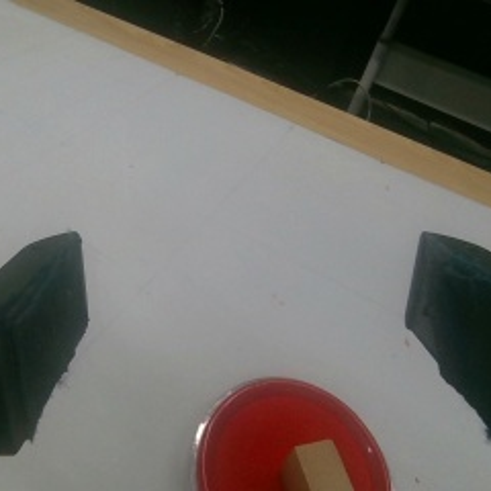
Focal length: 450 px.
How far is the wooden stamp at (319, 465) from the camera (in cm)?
15.5
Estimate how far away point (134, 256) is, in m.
0.250
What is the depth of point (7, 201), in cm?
26.4
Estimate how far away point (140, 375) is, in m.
0.202
